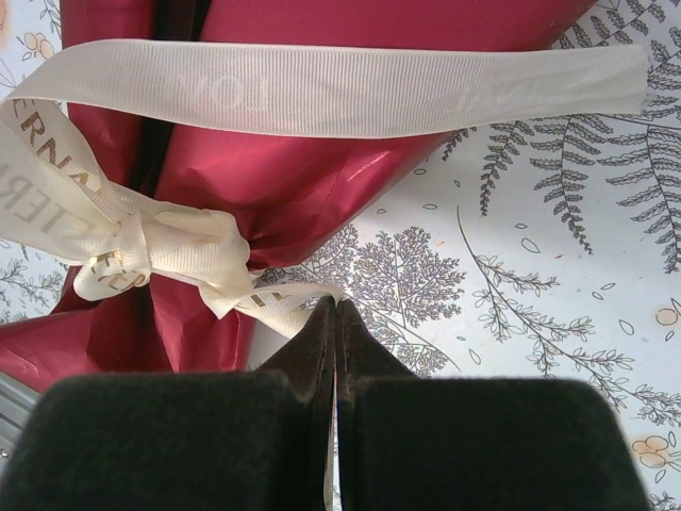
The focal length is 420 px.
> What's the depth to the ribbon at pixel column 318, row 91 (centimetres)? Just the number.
11.6
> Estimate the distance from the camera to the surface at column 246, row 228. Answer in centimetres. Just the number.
15.6
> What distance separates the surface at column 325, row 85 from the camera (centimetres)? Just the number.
11.6
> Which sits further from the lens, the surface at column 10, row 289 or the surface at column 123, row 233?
surface at column 10, row 289
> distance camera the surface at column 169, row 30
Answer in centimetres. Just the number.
13.1
